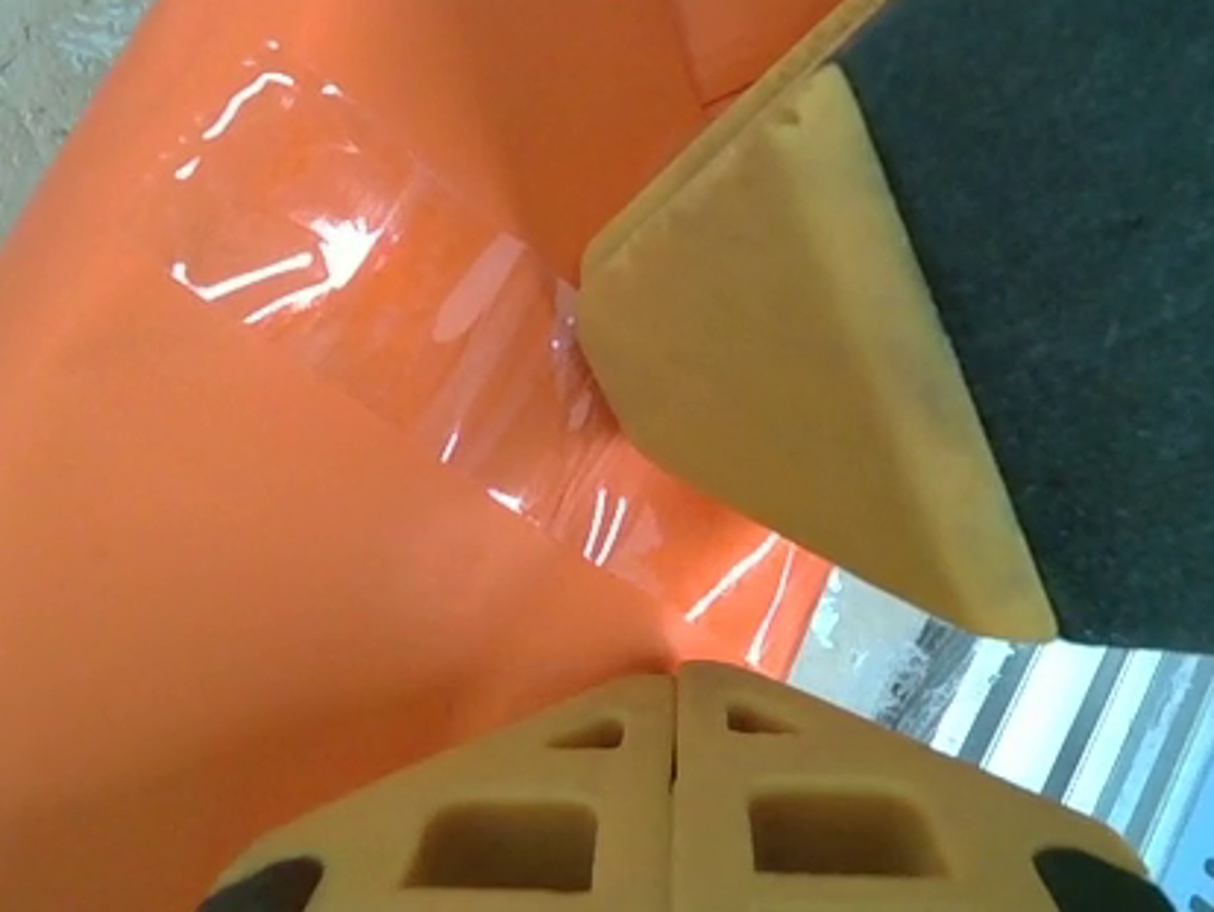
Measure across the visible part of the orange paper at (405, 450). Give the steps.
Physical span ≈ 6.9 cm
Edges: (25, 218), (756, 664)
Apparent span = √((756 − 25)² + (664 − 218)²) = 856 px
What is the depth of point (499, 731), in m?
0.079
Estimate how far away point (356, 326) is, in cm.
8.7
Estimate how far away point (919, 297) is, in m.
0.062
